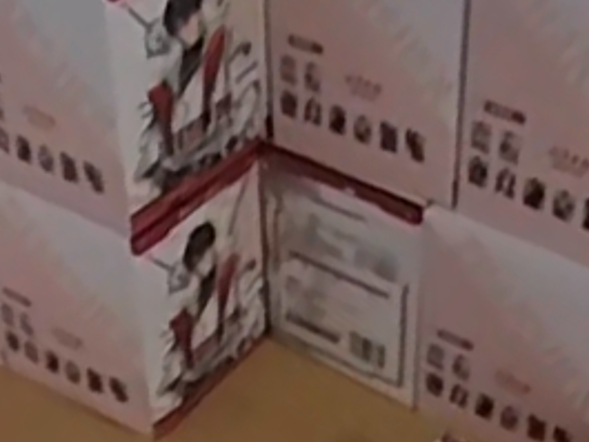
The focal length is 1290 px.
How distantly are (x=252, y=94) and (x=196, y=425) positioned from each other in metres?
0.150

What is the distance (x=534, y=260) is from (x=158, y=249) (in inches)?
5.81

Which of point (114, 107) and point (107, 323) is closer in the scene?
point (114, 107)

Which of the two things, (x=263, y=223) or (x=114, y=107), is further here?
(x=263, y=223)

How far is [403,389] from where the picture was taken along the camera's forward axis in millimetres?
566

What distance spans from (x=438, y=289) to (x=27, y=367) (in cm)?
19.0

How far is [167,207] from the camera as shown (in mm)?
503

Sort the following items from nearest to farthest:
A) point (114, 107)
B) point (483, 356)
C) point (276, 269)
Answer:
point (114, 107), point (483, 356), point (276, 269)

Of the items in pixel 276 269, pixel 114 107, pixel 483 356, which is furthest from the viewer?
pixel 276 269

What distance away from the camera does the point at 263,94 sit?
52.7 cm

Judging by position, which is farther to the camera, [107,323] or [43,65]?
[107,323]

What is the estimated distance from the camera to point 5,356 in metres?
0.590

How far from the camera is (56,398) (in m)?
0.573

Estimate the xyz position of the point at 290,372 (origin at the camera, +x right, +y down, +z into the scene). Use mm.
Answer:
(-2, 69, 596)

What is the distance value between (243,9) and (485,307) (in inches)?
5.93

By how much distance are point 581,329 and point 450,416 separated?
91 millimetres

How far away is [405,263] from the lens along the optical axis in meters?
0.528

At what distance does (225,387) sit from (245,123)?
13.0 cm

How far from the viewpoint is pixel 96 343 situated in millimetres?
540

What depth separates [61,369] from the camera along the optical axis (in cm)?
56.7

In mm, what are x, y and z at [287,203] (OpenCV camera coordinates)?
(-3, -8, 554)

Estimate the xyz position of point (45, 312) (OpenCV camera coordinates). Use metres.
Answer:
(-0.105, 0.038, 0.552)

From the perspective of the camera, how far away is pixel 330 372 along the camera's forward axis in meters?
0.589
